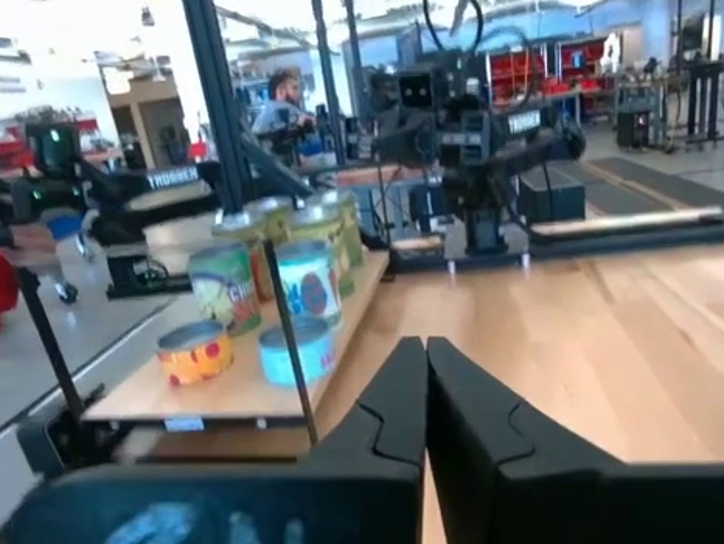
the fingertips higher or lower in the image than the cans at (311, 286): lower
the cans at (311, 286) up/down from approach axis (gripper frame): down by 11.7 centimetres
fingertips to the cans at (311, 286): 36.8 centimetres
